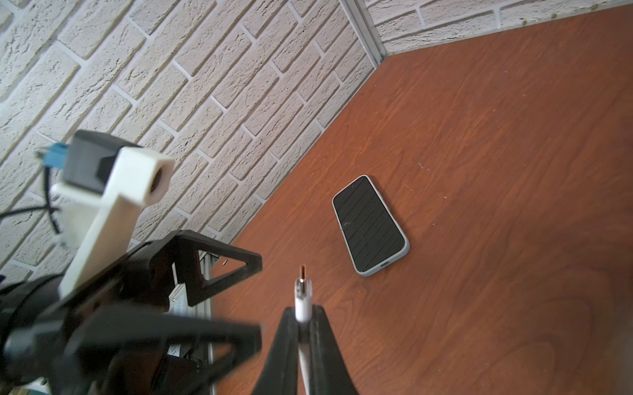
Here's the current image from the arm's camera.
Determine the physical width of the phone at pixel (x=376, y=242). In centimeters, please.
7.4 cm.
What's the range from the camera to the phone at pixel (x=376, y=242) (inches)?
11.5 in.
